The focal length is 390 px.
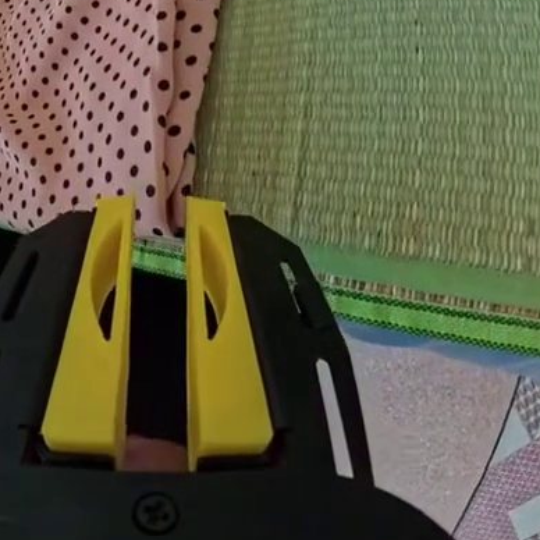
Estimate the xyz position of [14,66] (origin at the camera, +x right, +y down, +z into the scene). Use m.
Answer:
(-0.233, -0.191, 0.278)

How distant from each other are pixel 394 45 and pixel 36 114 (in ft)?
0.913

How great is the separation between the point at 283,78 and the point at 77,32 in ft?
0.616

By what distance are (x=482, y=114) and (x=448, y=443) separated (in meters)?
0.726

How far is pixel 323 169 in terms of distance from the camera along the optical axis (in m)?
0.202

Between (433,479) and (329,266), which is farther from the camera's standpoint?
(433,479)

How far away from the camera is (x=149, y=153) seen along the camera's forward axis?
0.701ft

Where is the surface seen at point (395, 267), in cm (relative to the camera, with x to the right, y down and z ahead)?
(6.1, 0.0, 19.0)

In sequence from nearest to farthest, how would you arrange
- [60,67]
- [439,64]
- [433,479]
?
[439,64] < [60,67] < [433,479]

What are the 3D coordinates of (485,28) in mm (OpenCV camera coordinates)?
(119, -114, 165)

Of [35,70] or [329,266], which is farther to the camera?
[35,70]

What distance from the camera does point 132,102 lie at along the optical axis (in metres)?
0.218

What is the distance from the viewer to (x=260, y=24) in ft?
0.685

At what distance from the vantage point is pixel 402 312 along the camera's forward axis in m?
0.191

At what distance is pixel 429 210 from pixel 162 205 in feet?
0.472

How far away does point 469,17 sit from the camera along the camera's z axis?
167 mm

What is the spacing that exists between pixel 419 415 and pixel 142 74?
76.4 centimetres

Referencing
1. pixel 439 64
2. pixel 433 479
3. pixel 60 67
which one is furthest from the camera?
pixel 433 479

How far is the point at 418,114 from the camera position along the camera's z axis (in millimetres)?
183

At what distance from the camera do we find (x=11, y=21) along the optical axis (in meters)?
0.283

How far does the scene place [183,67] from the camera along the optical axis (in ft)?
0.718

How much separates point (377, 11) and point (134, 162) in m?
0.168

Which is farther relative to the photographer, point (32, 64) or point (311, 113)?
point (32, 64)
